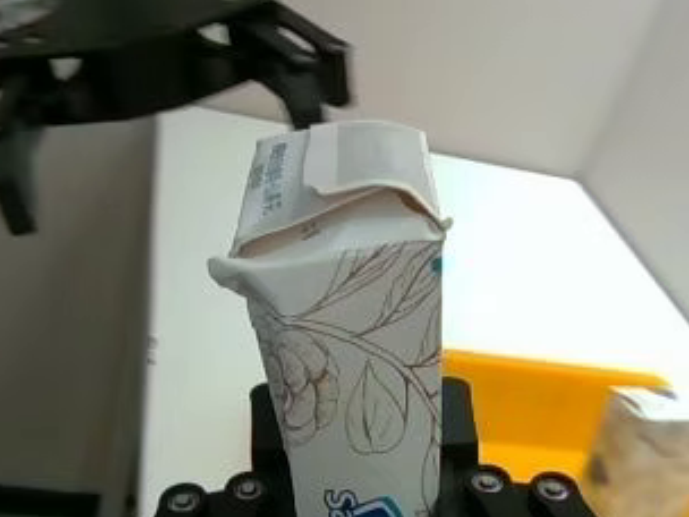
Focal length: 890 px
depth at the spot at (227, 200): 807 millimetres
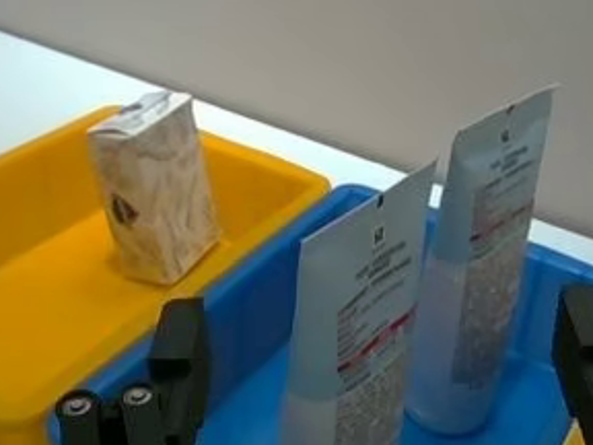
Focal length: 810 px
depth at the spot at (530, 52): 531 millimetres
